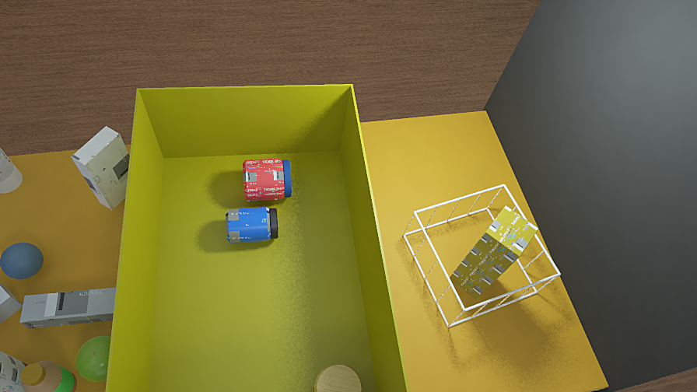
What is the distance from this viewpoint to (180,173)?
1.07 meters

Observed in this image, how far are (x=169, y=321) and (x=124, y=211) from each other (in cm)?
24.7

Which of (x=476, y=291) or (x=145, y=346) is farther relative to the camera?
(x=476, y=291)

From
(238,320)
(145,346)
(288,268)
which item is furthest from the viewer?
(288,268)

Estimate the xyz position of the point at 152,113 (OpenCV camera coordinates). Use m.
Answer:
(-0.379, -0.159, 0.955)

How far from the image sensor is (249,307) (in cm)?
93.4

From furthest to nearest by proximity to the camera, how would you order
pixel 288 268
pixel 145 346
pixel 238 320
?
pixel 288 268
pixel 238 320
pixel 145 346

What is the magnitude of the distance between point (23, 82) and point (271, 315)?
6.851ft

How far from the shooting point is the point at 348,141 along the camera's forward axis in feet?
3.34

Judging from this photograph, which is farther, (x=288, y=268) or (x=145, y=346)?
(x=288, y=268)

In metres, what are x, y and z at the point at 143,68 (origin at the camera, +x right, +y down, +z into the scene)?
(-1.013, -0.633, 2.434)

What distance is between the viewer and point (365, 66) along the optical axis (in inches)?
103.07

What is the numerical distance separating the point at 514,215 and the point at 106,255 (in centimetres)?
76.9

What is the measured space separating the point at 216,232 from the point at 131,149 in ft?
0.83

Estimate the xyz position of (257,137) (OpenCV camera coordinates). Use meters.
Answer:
(-0.197, -0.127, 1.061)

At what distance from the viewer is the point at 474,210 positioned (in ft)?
3.64

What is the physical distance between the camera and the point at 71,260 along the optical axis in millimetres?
944

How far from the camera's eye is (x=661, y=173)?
762mm

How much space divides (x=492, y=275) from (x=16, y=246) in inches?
33.81

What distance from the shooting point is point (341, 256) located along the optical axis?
3.316ft

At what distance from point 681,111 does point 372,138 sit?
631 mm

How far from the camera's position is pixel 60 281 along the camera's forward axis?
3.021ft
